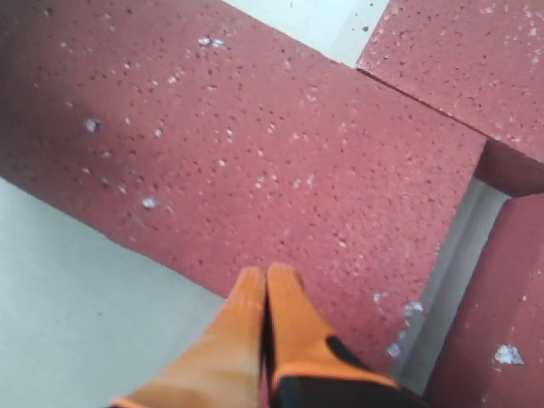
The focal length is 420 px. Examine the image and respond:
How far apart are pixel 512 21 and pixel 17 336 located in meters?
0.294

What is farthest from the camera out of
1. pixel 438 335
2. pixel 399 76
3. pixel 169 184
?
pixel 438 335

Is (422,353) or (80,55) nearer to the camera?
(80,55)

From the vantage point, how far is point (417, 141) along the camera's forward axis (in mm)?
196

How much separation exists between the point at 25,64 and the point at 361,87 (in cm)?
15.0

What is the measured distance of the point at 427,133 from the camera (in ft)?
0.645

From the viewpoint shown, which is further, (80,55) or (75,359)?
(75,359)

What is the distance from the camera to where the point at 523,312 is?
186 millimetres

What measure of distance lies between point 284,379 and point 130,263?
0.572ft

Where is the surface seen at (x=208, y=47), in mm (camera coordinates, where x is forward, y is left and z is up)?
(190, 28, 63)

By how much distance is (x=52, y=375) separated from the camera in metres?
0.213

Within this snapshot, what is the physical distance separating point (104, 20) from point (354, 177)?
0.436 ft

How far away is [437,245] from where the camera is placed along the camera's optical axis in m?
0.188

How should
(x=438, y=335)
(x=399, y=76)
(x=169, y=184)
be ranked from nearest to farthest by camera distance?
(x=169, y=184) < (x=399, y=76) < (x=438, y=335)

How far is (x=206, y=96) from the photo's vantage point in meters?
0.187

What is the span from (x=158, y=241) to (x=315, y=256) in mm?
67

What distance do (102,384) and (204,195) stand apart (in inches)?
4.59

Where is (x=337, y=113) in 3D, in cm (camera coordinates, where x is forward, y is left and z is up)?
(19.1, -3.0, 3.4)

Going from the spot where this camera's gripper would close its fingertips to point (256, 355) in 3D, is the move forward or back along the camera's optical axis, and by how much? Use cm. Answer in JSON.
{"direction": "back", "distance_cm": 4.6}

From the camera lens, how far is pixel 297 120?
7.43 inches

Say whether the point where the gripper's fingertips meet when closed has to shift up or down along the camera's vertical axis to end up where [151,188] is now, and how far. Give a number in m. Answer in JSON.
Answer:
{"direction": "up", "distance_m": 0.032}

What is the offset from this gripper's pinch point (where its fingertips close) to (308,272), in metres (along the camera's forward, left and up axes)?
(0.059, -0.017, -0.004)

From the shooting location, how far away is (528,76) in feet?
0.673

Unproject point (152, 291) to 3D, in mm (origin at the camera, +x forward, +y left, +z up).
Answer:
(222, 62, -55)

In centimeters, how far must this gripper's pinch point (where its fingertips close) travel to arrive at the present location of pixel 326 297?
6.5

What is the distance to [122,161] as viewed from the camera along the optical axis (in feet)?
0.590

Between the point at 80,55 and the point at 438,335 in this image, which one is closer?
the point at 80,55
